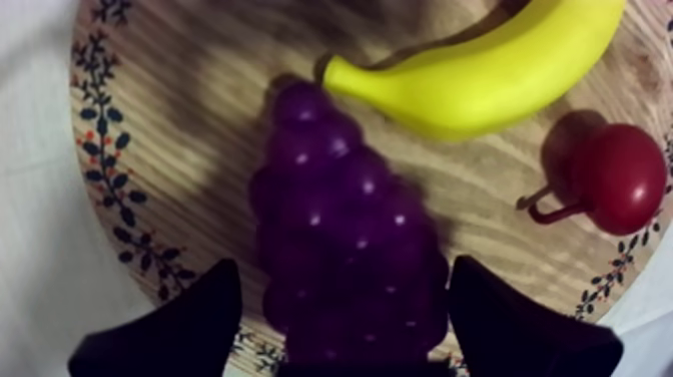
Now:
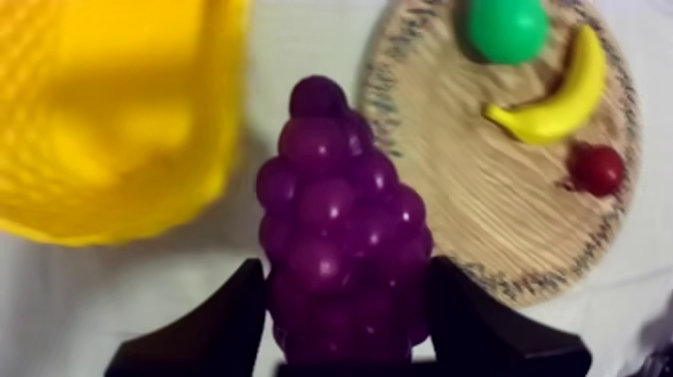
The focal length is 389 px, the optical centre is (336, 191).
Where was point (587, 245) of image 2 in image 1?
[583, 295]
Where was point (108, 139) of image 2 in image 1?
out of view
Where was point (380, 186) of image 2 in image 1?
moved
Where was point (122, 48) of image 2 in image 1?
out of view
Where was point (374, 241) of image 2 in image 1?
moved
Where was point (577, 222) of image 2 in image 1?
[568, 260]
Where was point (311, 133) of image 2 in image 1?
moved
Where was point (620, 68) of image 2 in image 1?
out of view
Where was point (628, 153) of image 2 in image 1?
out of view
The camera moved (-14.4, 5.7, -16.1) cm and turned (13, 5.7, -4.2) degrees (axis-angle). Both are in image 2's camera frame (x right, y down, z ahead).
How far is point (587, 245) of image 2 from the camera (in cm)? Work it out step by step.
Same point in image 1: (583, 295)
Lens distortion: too large to triangulate
Depth: about 34.2 cm
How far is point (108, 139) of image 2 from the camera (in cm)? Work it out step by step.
Same point in image 1: out of view, so can't triangulate
Depth: about 26.3 cm
